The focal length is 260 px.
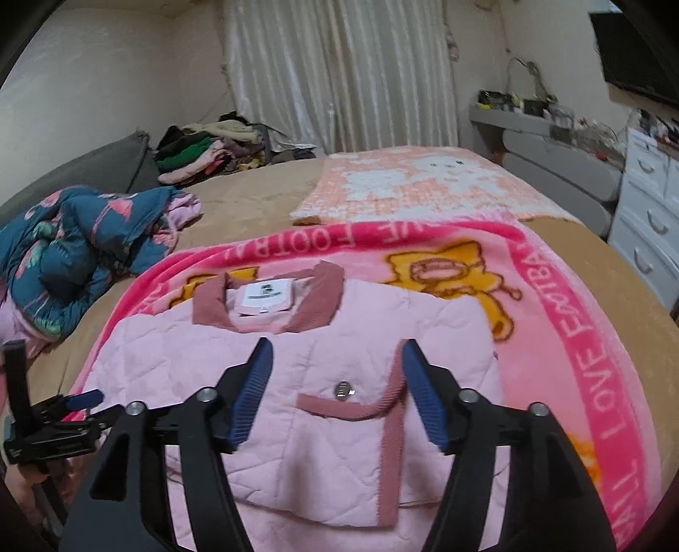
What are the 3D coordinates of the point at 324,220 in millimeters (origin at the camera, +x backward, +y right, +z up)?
(-600, -30, 137)

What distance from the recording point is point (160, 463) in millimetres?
51

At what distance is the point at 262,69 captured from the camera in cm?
180.2

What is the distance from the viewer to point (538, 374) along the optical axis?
0.690ft

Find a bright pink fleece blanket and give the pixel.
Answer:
[573, 319]

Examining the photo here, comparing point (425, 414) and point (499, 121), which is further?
point (499, 121)

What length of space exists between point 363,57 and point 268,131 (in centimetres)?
115.7

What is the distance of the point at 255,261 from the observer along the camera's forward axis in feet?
1.63

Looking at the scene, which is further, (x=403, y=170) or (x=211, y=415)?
(x=403, y=170)

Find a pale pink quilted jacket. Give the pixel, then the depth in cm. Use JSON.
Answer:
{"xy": [314, 459], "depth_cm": 14.6}

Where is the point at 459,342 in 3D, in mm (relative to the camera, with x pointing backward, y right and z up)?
(-215, 112, -58)

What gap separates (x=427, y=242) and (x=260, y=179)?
1014 mm

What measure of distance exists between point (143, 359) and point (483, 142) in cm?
296.3

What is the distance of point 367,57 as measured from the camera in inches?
67.27

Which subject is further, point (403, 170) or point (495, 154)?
point (495, 154)

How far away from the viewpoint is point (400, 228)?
0.45m

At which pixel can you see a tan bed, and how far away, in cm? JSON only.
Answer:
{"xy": [255, 191], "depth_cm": 100.9}

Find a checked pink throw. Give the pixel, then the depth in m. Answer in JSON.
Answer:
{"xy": [425, 183], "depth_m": 0.754}

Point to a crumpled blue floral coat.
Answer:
(77, 238)

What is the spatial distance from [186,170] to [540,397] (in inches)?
84.13

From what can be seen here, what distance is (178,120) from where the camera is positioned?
196.2 cm

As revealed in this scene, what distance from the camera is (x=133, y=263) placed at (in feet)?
1.99
